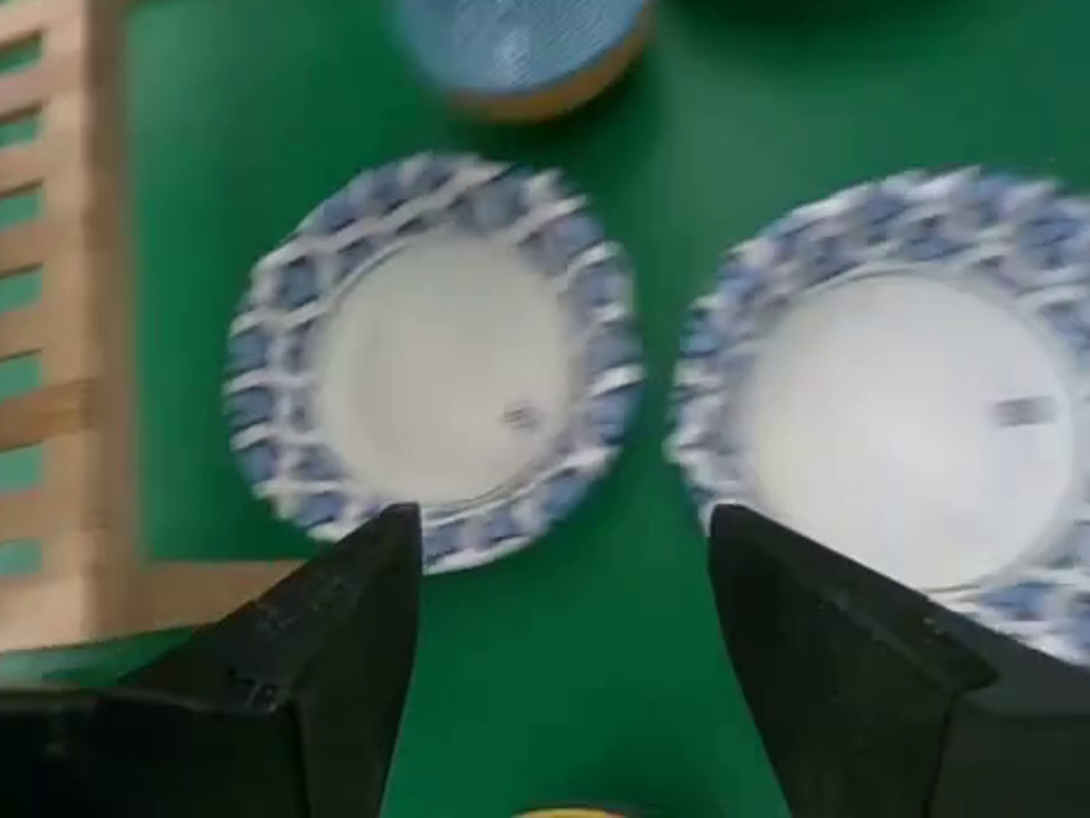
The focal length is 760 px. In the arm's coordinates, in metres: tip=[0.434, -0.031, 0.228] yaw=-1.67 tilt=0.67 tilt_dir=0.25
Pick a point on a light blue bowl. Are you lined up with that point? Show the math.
Light blue bowl: pixel (505, 31)
Going straight down, the gripper lands at: (666, 587)
Offset right in the image ≈ -0.053 m
Offset up in the image ≈ 0.242 m
Image right, in the arm's axes = (cos(yaw), sin(yaw)) = (cos(-1.67), sin(-1.67)) = (-0.099, -0.995)
Image up, in the arm's axes = (-sin(yaw), cos(yaw)) = (0.995, -0.099)
Move = offset right × image right + offset up × image up = -0.053 × (-0.099, -0.995) + 0.242 × (0.995, -0.099) = (0.246, 0.029) m
Goal = tip + move = (0.434, -0.031) + (0.246, 0.029) = (0.680, -0.002) m
Length of the move = √(0.246² + 0.029²) = 0.248 m
Lined up (within 0.02 m)? 0.248 ≥ 0.02, so no
